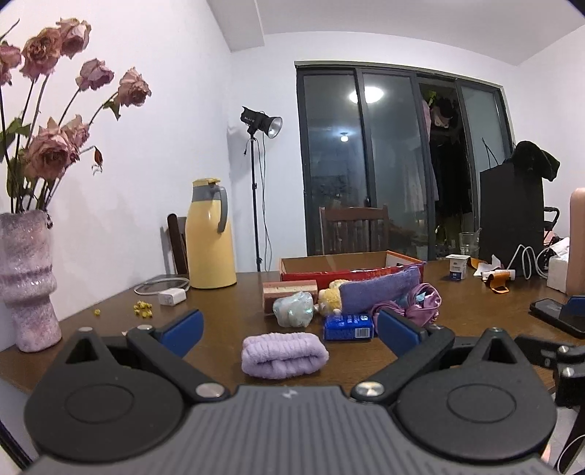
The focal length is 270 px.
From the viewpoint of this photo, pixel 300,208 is 2.22 m away.
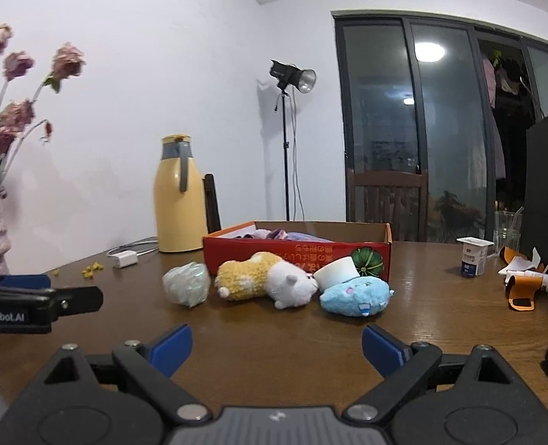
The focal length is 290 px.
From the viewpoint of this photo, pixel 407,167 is 2.01 m away.
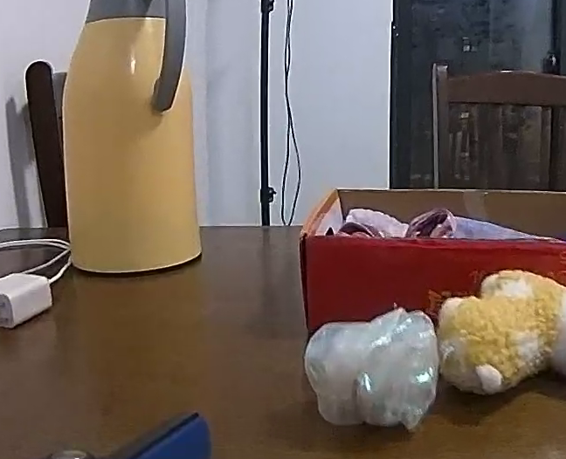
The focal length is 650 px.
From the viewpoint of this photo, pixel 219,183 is 2.15 m away.
